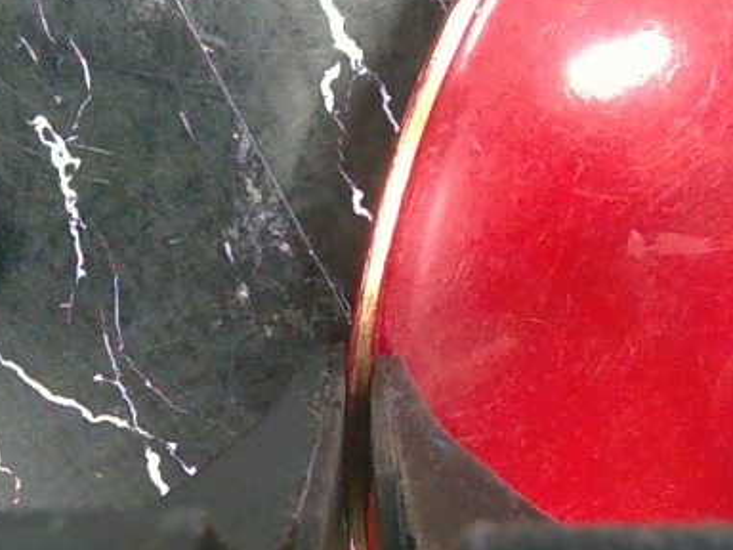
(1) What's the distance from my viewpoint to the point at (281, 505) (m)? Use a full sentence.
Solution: In this image, the depth of the point at (281, 505) is roughly 0.08 m.
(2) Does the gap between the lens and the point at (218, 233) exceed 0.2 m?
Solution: Nope.
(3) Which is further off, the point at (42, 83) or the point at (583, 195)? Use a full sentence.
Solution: For the point at (42, 83) versus the point at (583, 195), the deeper object is the point at (583, 195).
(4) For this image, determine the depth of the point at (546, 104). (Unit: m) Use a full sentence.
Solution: The z-distance from the camera to the point at (546, 104) is 0.14 m.
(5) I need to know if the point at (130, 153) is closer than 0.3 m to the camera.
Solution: Yep.
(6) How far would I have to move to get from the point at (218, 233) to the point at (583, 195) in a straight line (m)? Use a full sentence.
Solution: The actual distance between the point at (218, 233) and the point at (583, 195) is close to 0.06 m.
